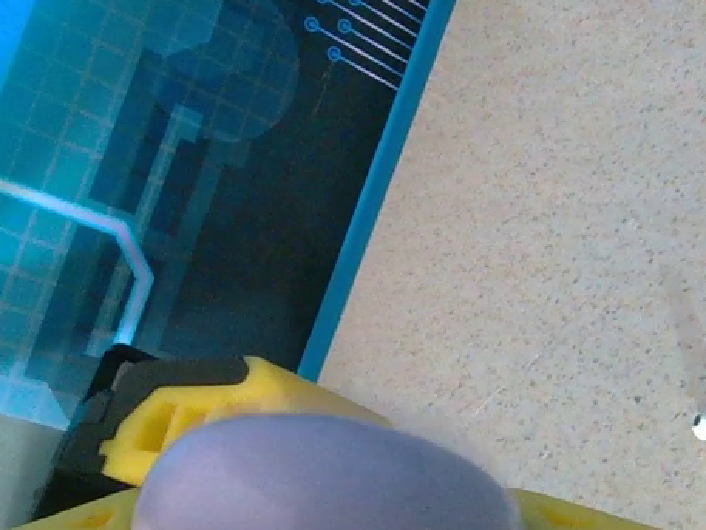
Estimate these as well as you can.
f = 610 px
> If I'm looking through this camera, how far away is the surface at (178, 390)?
~0.117 m
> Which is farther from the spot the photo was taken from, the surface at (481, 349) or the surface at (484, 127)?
The surface at (484, 127)
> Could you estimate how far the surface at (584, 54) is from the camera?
~0.499 m
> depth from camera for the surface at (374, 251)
~0.681 m
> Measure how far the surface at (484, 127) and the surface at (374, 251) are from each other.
~0.180 m
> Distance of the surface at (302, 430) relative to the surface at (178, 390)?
~0.057 m
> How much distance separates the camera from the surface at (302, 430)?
~0.069 m
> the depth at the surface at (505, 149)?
~0.542 m
